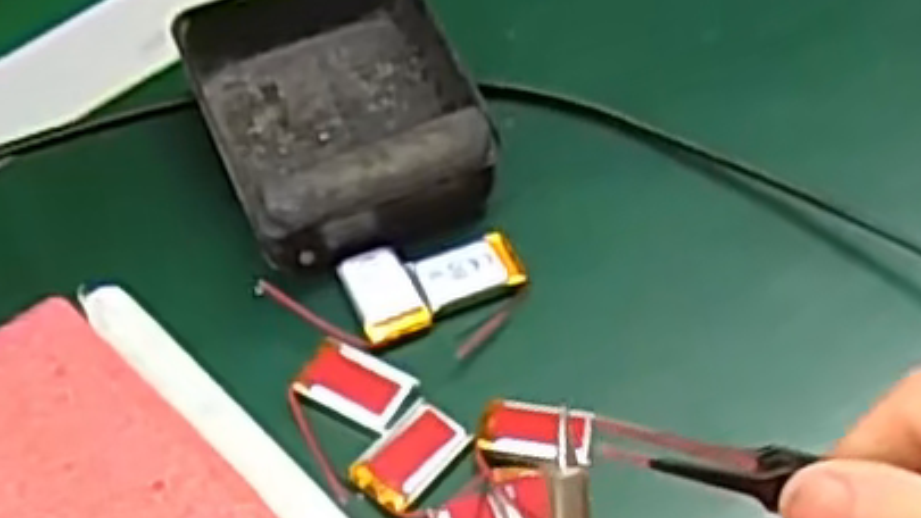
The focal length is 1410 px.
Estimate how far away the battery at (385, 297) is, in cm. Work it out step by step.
Edge pixels: (367, 251), (405, 339)
Real size ≈ 2.9 cm
Size in pixels = √((405 - 367)² + (339 - 251)²) = 96 px
Depth = focal length × real size / size in pixels = 1410 × 2.9 / 96 = 42.6 cm
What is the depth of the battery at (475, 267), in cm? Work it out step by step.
Edge pixels: (421, 294), (518, 255)
Real size ≈ 3.1 cm
Size in pixels = √((518 - 421)² + (294 - 255)²) = 105 px
Depth = focal length × real size / size in pixels = 1410 × 3.1 / 105 = 41.6 cm
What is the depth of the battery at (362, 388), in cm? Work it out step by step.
Edge pixels: (306, 362), (404, 410)
Real size ≈ 3.1 cm
Size in pixels = √((404 - 306)² + (410 - 362)²) = 109 px
Depth = focal length × real size / size in pixels = 1410 × 3.1 / 109 = 40.1 cm
